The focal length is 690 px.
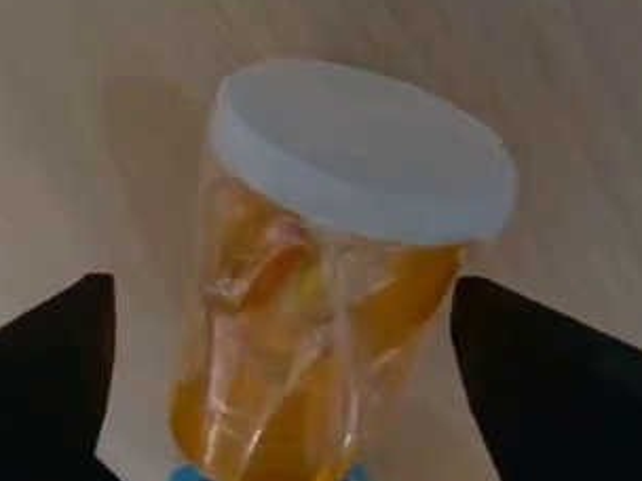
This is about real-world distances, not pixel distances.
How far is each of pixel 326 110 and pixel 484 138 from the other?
0.029 metres

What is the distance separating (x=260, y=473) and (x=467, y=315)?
0.138 feet

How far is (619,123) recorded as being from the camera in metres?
0.126

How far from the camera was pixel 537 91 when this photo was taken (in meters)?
0.123

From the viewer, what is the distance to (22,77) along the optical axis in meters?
0.123

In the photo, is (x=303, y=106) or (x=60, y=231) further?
(x=60, y=231)

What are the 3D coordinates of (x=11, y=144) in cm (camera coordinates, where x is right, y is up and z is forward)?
(-6.2, 1.9, 13.0)

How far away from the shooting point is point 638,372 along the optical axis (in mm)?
78

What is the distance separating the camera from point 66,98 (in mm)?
125

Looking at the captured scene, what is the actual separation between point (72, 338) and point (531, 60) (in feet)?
0.290

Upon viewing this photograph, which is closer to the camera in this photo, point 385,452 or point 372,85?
point 372,85

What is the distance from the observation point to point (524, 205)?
0.440 feet

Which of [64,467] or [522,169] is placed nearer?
[64,467]

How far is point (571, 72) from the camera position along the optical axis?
4.78 inches

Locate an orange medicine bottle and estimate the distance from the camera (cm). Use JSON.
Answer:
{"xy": [328, 292], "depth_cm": 10.1}

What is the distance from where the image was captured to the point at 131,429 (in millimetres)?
167

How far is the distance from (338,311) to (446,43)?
0.168ft

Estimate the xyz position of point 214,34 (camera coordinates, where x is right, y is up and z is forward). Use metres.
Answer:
(-0.019, 0.037, 0.118)
